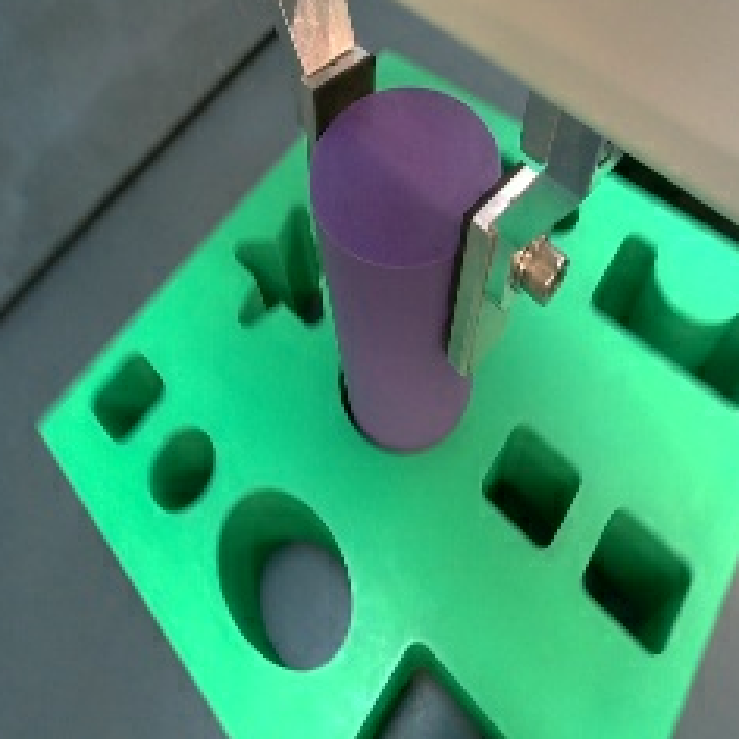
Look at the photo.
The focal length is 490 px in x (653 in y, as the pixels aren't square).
(1) Of the green block at [167, 358] and the spot at [490, 23], which lies nearer to the camera?
Solution: The spot at [490, 23].
(2) nearer the camera? the spot at [151, 252] or the spot at [674, 267]
Solution: The spot at [674, 267].
(3) Range to the spot at [728, 255]? (Unit: millimeters)
Solution: 200 millimeters.
(4) So how far is the green block at [167, 358] from the spot at [374, 446]? (Unit: millimeters)
Solution: 96 millimeters.
(5) Camera-to-spot at [201, 267] range? (Unit: millimeters)
Solution: 229 millimeters.
(6) How far is the spot at [346, 311] from where the picture was taken? (Unit: millimeters)
Solution: 133 millimeters.
(7) Is the camera more than 87 millimeters away from the spot at [374, 446]? (yes/no)
Solution: Yes.
